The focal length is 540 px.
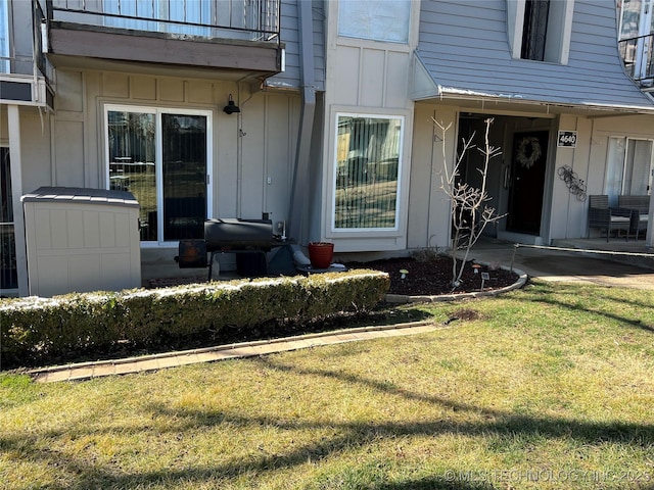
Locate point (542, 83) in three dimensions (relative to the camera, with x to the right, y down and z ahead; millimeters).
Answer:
(3605, -2715, 9094)

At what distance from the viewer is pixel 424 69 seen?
26.9 ft

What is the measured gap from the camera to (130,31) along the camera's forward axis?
6.18m

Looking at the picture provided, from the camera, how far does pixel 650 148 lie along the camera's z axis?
11242 mm

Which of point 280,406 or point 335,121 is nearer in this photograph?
point 280,406

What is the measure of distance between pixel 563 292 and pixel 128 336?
17.2ft

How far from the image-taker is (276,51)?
6.80 m

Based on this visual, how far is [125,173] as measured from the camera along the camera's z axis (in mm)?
7602

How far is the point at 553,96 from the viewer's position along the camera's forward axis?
8727 mm

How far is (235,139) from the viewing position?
317 inches

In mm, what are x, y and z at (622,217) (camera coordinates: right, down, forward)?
(5729, -524, 10508)

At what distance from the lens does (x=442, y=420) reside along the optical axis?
11.6ft

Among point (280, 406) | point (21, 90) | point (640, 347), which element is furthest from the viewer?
point (21, 90)

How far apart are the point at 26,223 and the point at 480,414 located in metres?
4.64

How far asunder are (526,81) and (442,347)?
5.92 meters

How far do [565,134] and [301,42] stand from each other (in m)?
5.61

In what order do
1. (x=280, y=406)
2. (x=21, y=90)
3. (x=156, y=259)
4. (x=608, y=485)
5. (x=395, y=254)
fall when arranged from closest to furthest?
1. (x=608, y=485)
2. (x=280, y=406)
3. (x=21, y=90)
4. (x=156, y=259)
5. (x=395, y=254)

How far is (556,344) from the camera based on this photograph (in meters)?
5.03

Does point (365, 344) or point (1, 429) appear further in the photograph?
point (365, 344)

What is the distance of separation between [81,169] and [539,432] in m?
6.46

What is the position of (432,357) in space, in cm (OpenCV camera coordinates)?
(91, 97, 466)

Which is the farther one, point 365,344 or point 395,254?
point 395,254

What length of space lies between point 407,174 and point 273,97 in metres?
2.41
